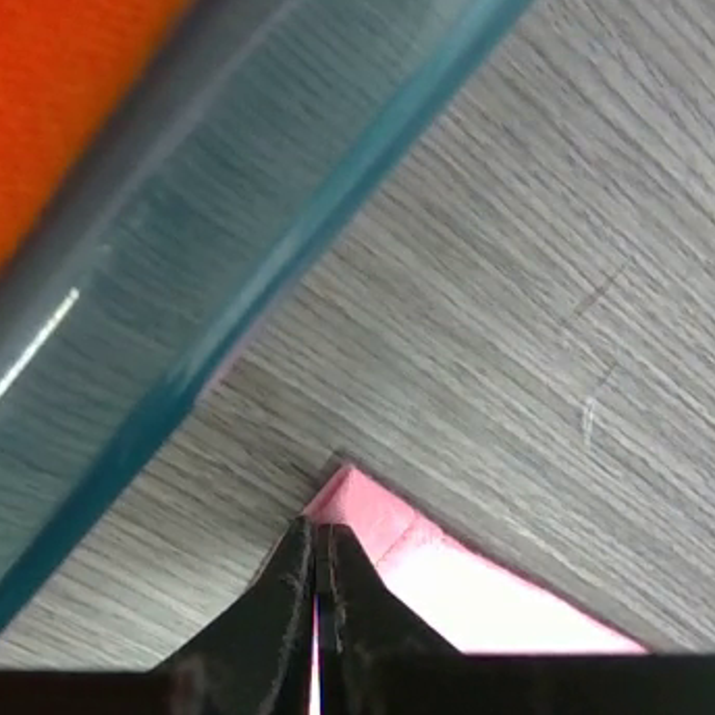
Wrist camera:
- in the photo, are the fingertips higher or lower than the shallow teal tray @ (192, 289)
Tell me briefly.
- In the photo, the fingertips appear lower than the shallow teal tray @ (192, 289).
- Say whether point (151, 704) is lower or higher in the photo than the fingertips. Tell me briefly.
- In the photo, point (151, 704) appears lower than the fingertips.
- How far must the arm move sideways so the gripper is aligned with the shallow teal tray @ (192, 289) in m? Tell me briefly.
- Maybe 0.021 m to the left.
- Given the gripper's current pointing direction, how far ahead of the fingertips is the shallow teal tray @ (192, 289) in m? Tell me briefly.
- 0.027 m from the fingertips.
